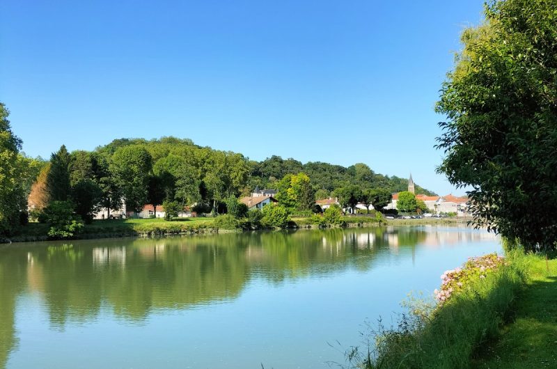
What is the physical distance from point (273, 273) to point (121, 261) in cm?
1094

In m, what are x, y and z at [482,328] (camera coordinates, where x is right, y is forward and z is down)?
(3.19, 6.86, 2.25)

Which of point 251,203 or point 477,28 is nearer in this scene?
point 477,28

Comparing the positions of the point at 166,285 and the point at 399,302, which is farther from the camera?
the point at 166,285

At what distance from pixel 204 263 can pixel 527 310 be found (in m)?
20.1

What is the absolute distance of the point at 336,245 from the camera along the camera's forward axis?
38219 mm

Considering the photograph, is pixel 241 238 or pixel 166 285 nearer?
pixel 166 285

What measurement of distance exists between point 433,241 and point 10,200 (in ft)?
125

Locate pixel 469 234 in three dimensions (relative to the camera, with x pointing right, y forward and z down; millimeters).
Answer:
(23988, 54938, 6248)

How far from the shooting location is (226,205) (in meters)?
63.4

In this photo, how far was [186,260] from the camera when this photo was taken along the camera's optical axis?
28.0 m

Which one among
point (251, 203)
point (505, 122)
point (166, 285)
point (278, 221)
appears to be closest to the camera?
point (505, 122)

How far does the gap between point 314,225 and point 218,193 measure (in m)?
16.0

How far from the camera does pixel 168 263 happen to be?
26266 millimetres

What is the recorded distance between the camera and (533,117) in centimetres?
495

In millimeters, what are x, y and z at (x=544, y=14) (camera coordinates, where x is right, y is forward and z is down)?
(3185, 5234, -2027)

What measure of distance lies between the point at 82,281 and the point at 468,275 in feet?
54.2

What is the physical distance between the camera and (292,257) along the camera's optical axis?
2866cm

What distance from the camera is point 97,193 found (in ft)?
165

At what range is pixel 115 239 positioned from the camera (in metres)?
45.4

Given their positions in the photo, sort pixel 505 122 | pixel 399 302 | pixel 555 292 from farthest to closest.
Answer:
pixel 399 302 > pixel 555 292 > pixel 505 122

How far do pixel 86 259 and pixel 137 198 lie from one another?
30.3 metres

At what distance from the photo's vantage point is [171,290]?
58.0 feet
